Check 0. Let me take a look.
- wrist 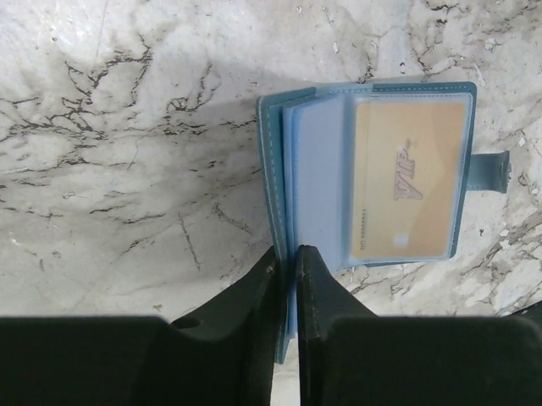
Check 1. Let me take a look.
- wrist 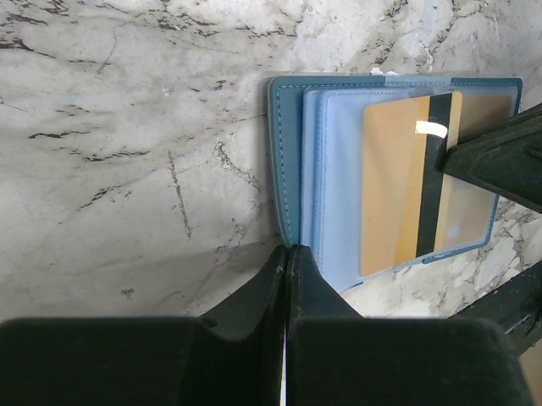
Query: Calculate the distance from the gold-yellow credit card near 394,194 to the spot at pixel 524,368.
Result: Roughly 0.402 metres
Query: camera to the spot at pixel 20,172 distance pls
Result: Roughly 0.103 metres
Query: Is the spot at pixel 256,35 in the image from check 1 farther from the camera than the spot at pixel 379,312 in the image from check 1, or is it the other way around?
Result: The spot at pixel 379,312 in the image from check 1
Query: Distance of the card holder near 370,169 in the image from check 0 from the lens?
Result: Roughly 0.184 metres
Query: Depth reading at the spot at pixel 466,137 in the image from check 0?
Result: Roughly 0.185 metres
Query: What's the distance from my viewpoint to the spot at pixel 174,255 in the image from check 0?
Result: Roughly 0.180 metres
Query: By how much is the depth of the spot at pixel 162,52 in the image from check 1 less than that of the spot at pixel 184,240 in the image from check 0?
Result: 0.068 metres
